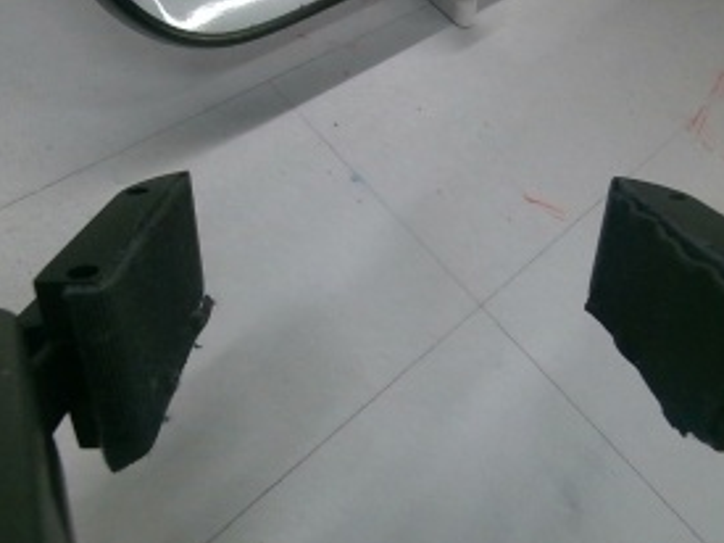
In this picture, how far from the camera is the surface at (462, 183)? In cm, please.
17.0 cm
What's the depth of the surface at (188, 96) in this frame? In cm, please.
16.7 cm
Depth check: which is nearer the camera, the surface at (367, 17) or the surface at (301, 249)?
the surface at (301, 249)
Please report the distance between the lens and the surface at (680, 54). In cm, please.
22.0 cm
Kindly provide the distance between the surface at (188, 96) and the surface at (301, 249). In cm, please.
6.0 cm
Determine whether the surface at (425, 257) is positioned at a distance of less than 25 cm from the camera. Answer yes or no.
yes
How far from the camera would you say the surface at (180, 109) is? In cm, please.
16.4 cm
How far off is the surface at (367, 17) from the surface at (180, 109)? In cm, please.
7.5 cm
